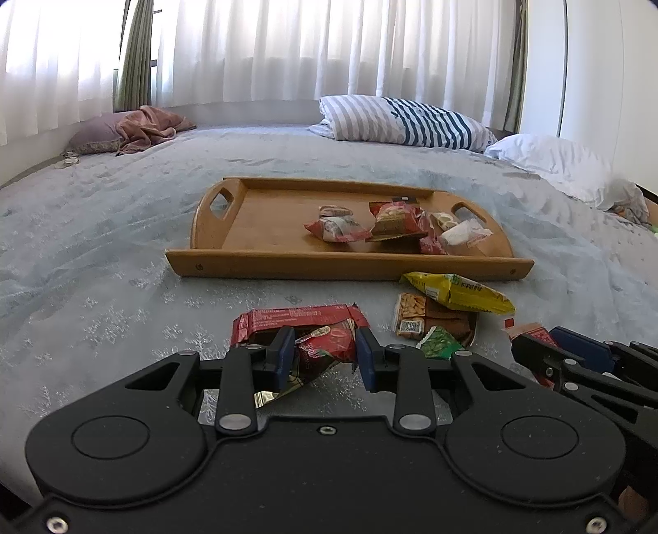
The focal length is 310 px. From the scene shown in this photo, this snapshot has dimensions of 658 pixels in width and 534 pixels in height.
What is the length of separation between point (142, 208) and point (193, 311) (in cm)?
22.2

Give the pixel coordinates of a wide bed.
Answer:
(123, 246)

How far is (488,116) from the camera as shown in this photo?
1.630 meters

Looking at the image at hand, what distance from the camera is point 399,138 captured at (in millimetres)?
1226

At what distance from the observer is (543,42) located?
1.084 m

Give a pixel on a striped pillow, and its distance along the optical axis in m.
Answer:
[403, 119], 1.248 m

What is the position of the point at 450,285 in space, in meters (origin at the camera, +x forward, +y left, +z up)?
(0.206, -0.087, -0.019)

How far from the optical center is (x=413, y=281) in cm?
26.0

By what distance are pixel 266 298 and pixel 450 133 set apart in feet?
4.591

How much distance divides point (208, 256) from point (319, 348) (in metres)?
0.156

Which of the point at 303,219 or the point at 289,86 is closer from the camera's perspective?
the point at 303,219

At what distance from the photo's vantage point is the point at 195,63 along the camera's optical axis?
135.9cm

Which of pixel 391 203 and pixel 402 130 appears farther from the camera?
pixel 402 130

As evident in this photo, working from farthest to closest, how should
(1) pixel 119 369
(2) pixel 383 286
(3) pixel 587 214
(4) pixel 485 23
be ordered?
1. (4) pixel 485 23
2. (3) pixel 587 214
3. (2) pixel 383 286
4. (1) pixel 119 369

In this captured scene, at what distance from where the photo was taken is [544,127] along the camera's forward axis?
4.159 feet

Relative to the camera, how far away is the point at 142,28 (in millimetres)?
1056

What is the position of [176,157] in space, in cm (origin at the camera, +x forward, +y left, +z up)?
(74.0, 41.6, 28.0)

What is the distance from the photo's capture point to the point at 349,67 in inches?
58.09

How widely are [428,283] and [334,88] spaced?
5.328ft

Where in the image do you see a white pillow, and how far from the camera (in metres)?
[551, 160], 1.008 metres
